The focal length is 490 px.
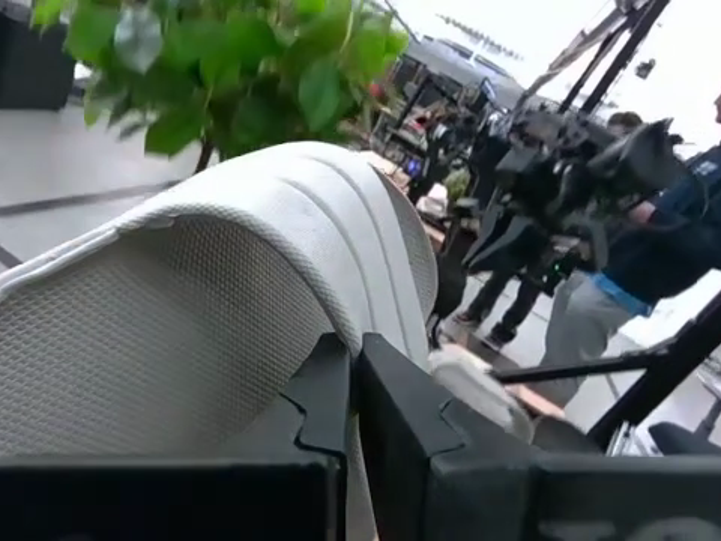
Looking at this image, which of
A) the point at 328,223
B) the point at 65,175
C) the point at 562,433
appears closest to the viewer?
the point at 328,223

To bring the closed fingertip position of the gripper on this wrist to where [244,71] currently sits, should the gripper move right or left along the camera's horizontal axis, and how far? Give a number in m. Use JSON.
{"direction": "left", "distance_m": 0.070}

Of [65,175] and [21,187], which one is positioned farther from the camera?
[65,175]

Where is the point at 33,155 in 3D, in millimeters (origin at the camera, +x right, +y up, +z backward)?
(-2007, 708, -2801)

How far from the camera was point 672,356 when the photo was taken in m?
0.780

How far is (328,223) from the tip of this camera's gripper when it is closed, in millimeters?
33

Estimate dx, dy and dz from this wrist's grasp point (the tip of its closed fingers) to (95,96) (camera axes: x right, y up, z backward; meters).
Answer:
(-0.167, 0.129, -0.181)

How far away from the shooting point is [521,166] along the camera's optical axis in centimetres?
55.3

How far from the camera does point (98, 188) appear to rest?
112.64 inches

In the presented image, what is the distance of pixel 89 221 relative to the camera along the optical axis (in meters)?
2.494

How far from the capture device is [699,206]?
6.665 feet

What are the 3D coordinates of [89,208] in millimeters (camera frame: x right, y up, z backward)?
(-1537, 354, -2619)

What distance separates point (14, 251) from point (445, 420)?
244.4cm

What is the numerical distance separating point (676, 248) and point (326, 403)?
7.677ft

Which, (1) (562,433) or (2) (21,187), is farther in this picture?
(2) (21,187)

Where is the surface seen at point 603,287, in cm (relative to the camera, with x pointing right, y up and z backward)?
(103.0, -7.4, -217.3)

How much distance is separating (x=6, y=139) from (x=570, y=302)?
3.309m

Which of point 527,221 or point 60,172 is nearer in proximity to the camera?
point 527,221

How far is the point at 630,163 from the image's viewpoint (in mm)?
520

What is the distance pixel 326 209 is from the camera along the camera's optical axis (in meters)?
0.122

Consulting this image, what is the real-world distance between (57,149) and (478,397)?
3.499 metres

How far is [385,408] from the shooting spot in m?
0.078

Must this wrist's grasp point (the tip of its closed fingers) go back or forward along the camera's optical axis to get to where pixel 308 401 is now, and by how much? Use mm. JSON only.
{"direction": "back", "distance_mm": 39}

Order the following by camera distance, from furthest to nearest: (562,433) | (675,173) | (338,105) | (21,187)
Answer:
(21,187)
(675,173)
(562,433)
(338,105)

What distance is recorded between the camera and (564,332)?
2277 mm

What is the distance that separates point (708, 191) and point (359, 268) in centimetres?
236.5

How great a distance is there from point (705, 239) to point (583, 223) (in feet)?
6.050
